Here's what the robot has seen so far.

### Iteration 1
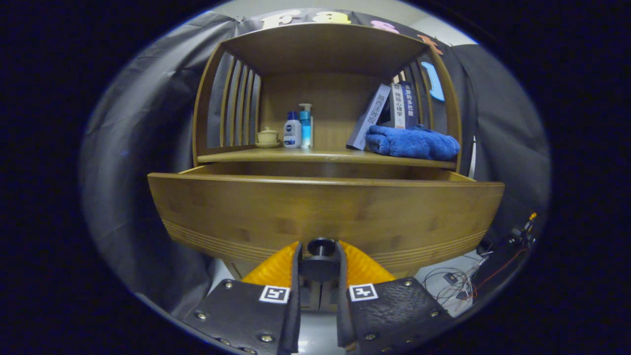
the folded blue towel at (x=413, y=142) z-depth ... 23.3 centimetres

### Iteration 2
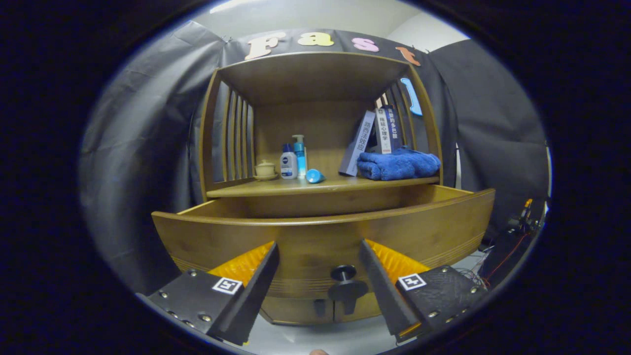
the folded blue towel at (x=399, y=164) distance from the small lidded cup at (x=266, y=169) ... 41.3 centimetres
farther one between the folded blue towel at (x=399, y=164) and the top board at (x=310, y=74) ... the top board
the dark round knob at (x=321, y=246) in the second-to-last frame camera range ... 13.7 centimetres
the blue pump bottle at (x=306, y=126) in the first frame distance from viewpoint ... 49.6 centimetres
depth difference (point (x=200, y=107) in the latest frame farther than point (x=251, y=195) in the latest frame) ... 26.8 centimetres
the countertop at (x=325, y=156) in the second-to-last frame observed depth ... 24.4 centimetres
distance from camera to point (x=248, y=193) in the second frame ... 28.7 centimetres
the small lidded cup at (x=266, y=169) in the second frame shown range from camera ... 52.9 centimetres
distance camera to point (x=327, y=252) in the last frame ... 15.1 centimetres
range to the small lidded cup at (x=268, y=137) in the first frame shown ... 48.3 centimetres
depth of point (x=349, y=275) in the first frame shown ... 8.6 centimetres
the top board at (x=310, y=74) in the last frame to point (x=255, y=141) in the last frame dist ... 37.7 centimetres
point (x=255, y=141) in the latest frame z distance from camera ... 61.0 centimetres
